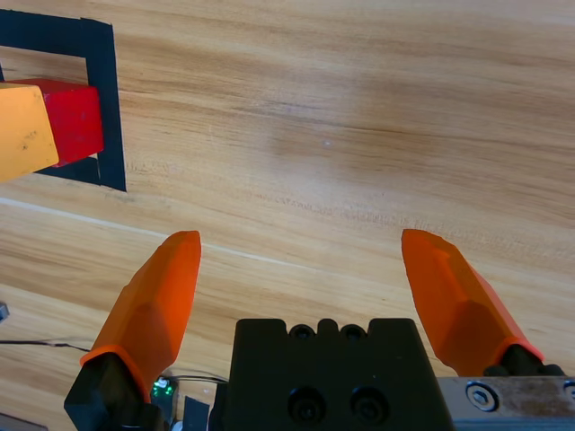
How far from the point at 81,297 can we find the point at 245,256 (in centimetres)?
16.4

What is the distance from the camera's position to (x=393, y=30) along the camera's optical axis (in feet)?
0.553

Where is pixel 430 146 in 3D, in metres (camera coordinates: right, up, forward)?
(0.077, 0.041, 0.189)

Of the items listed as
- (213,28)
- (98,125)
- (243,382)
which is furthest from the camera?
(98,125)

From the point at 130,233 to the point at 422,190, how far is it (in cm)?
20.3

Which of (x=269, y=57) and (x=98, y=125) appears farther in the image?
(x=98, y=125)

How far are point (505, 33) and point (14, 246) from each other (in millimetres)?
368

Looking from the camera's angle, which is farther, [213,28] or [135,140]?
[135,140]

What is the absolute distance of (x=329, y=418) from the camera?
64 millimetres

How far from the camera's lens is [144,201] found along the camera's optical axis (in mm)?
244

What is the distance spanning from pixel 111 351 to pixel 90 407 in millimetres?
13

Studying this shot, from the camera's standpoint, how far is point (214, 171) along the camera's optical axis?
22.2 cm

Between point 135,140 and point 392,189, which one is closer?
point 392,189

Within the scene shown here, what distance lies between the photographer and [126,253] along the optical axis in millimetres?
268

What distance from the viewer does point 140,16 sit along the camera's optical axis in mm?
190

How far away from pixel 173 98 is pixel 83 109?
0.175 ft

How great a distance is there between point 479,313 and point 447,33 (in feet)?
0.442

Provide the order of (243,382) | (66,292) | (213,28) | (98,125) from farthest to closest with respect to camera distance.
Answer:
(66,292), (98,125), (213,28), (243,382)

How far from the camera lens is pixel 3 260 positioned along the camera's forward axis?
0.301m

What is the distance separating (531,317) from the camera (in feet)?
0.724

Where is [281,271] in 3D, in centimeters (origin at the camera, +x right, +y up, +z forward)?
(-0.4, -3.4, 24.5)

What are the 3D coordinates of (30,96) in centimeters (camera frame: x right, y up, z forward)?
(-12.7, 6.2, 17.2)

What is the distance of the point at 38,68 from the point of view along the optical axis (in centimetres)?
21.6
